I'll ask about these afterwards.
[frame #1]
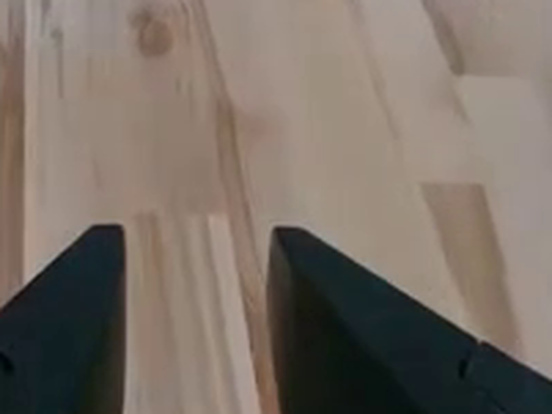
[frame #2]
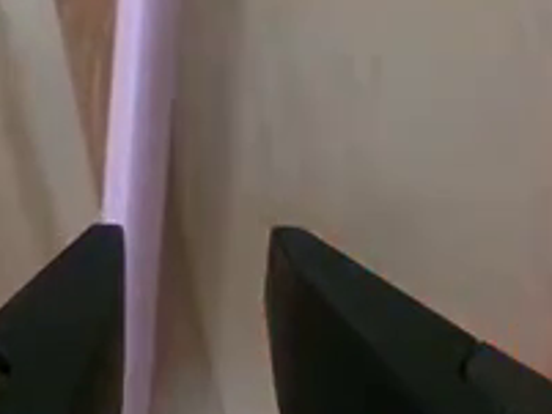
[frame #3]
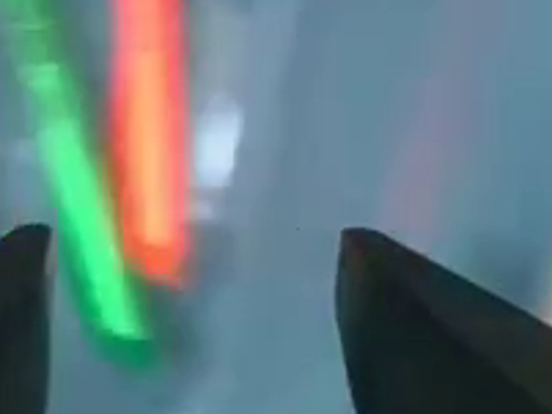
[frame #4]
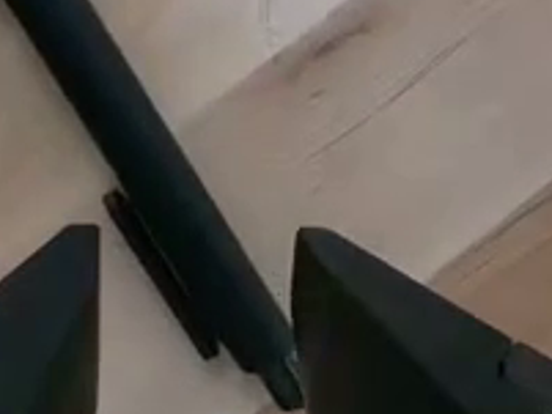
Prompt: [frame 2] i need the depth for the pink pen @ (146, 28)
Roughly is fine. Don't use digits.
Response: Five inches.

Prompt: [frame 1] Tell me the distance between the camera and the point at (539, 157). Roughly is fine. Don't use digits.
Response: Eighteen inches.

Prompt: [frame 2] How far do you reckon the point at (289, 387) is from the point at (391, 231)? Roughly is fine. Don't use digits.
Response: Two inches.

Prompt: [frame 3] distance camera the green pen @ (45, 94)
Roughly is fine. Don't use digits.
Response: Eight inches.

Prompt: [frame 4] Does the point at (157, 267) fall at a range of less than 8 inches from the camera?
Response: Yes.

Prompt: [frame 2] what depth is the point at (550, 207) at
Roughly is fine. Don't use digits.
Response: Six inches.

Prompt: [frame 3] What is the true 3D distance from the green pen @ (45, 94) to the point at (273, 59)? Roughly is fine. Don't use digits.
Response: Two inches.

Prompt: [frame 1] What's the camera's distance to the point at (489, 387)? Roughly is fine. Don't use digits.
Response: Three inches.

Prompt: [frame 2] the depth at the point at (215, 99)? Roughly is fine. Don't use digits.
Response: Five inches.

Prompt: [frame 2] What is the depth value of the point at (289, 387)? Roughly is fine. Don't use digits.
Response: Four inches.

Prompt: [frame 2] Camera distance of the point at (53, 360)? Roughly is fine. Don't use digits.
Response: Three inches.

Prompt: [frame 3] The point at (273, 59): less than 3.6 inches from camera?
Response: No.

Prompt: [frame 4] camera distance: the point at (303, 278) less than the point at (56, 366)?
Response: No.

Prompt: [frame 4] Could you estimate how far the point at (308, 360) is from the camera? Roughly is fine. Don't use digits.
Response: Four inches.

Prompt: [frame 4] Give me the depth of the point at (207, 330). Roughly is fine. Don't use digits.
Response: Five inches.

